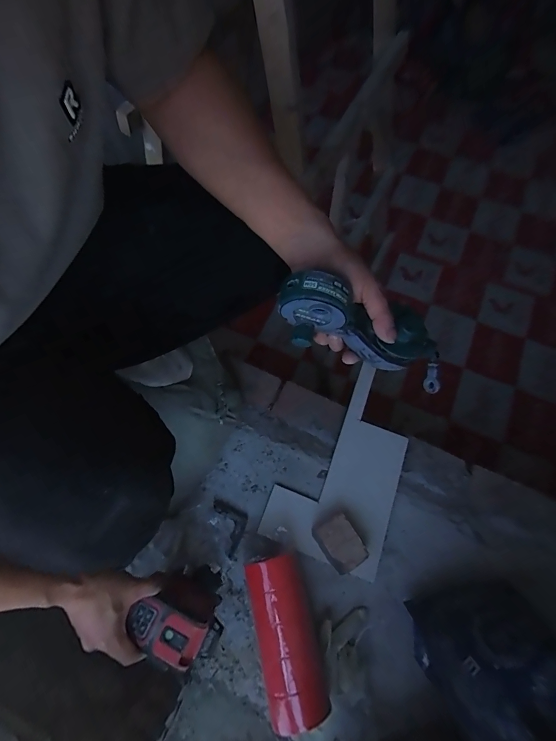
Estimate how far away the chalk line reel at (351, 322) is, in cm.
35.3
